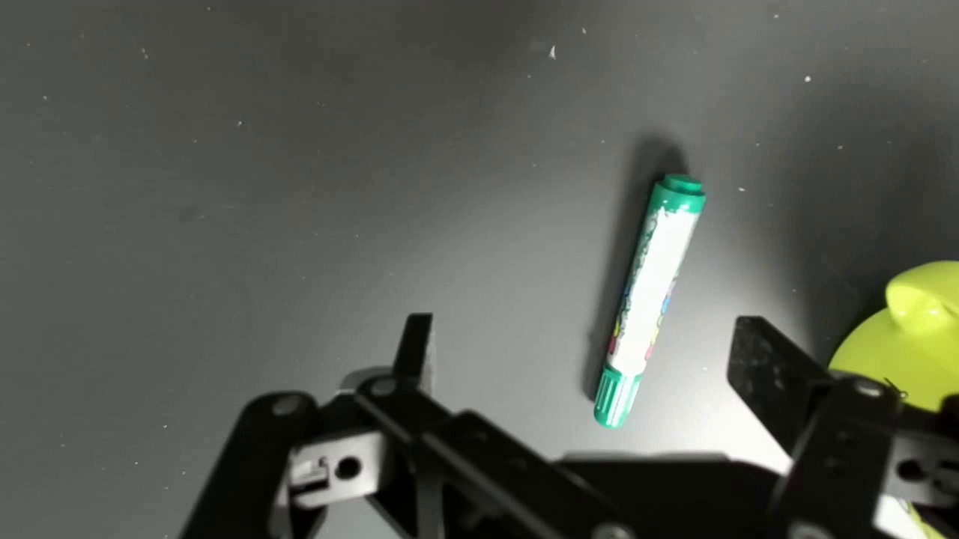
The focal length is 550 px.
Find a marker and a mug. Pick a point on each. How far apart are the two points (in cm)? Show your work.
Marker: pixel (650, 288), depth ≈ 22.3 cm
Mug: pixel (887, 355), depth ≈ 21.8 cm
Gap across the image ≈ 9.6 cm
Depth gap = 22.3 - 21.8 = 0.5 cm
Straight-line distance = sqrt(gap across the image^2 + depth gap^2) = sqrt(9.6^2 + 0.5^2) = 9.6 cm
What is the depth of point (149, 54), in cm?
22.0
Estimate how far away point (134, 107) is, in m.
0.229
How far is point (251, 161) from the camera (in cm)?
23.4
